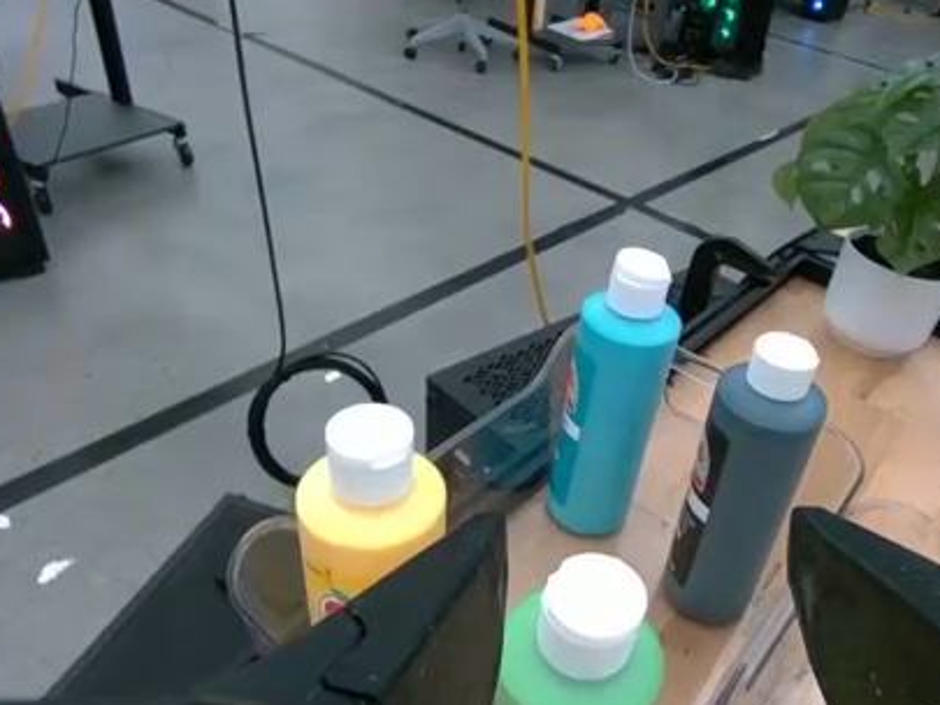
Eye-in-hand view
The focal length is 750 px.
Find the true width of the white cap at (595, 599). 1.0 inches
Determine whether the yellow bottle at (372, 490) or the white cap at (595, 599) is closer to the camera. the white cap
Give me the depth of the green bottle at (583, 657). 7.8 inches
